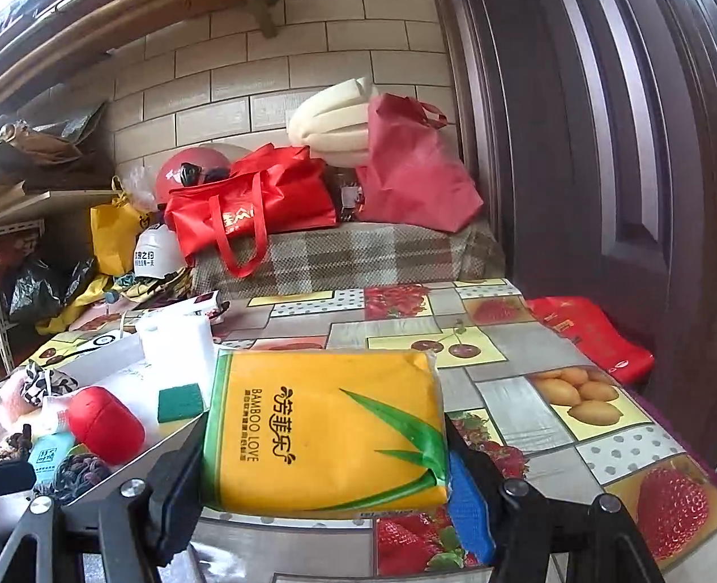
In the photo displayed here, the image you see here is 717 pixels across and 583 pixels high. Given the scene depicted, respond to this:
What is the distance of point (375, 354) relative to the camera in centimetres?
10.8

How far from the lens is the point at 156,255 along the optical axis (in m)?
0.85

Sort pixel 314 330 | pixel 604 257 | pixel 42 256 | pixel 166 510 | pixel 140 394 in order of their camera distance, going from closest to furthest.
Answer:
pixel 166 510 → pixel 140 394 → pixel 314 330 → pixel 604 257 → pixel 42 256

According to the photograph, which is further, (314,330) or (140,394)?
(314,330)

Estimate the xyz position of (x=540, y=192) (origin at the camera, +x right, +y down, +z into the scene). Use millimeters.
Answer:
(429, -239, 723)

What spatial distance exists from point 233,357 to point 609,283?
0.79 m

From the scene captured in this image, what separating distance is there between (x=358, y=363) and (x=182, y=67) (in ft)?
4.36

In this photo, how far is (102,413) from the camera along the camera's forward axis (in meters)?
0.19

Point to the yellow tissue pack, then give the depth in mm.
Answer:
(329, 430), 91 mm

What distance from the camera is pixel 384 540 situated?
6.45 inches

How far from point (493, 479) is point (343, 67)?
1.21 meters

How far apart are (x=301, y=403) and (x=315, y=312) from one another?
1.553ft

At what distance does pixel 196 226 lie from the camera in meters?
0.74

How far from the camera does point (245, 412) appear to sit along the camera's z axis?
0.302 ft

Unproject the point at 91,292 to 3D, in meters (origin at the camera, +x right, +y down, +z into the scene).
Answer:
(-0.778, -0.017, 0.810)

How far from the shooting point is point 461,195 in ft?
2.30

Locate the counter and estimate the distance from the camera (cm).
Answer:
(527, 396), 29.2 cm

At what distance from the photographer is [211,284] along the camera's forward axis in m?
0.80

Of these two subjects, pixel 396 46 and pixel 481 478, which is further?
pixel 396 46
